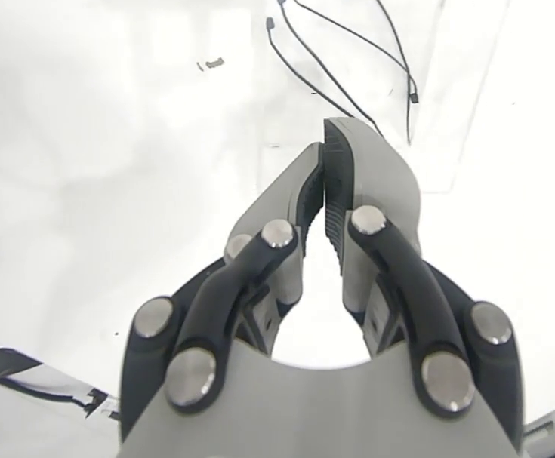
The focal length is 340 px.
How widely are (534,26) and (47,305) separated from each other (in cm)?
31.5

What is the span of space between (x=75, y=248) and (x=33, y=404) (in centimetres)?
155.9

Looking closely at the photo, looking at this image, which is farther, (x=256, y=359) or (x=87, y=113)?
(x=87, y=113)

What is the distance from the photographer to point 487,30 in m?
0.139

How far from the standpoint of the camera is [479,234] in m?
0.230

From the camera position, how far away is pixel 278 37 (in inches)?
5.48

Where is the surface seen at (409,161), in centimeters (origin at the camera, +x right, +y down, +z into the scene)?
(7.8, -4.0, 18.7)

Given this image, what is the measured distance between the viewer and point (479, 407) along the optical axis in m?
0.060

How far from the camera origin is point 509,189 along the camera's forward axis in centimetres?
20.7

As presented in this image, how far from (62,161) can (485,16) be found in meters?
0.222

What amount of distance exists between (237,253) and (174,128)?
4.18 inches

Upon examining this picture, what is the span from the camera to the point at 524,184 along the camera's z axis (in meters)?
0.205

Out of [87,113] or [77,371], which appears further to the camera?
[77,371]

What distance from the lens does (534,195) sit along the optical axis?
0.211 meters

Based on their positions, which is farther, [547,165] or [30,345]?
[30,345]

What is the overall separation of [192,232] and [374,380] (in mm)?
160

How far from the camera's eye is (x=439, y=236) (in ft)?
0.751

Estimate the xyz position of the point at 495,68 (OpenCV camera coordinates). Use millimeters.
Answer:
(118, -85, 152)

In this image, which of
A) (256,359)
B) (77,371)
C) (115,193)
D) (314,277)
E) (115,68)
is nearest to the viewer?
(256,359)

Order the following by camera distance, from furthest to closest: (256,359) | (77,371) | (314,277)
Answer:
(77,371), (314,277), (256,359)

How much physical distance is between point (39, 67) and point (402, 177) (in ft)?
0.516

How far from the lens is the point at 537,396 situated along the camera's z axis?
0.386m

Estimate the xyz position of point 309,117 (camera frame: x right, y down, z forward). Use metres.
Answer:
(0.017, -0.059, 0.166)
